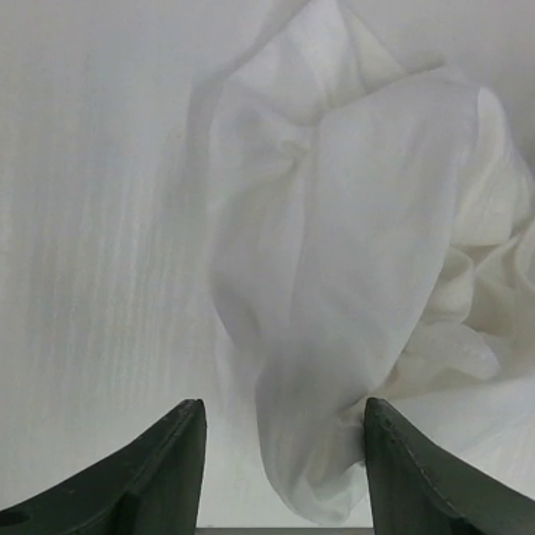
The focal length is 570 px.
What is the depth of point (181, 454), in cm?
11.6
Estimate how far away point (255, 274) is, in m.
0.186
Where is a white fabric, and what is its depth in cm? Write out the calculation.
Pixel: (395, 260)
Endpoints: (275, 489), (472, 85)
Size in pixels = sqrt((472 - 275)^2 + (489 - 85)^2) = 449 px
Real size ≈ 13.4 cm
Depth = focal length * real size / size in pixels = 570 * 13.4 / 449 = 17.0 cm
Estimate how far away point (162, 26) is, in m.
0.181
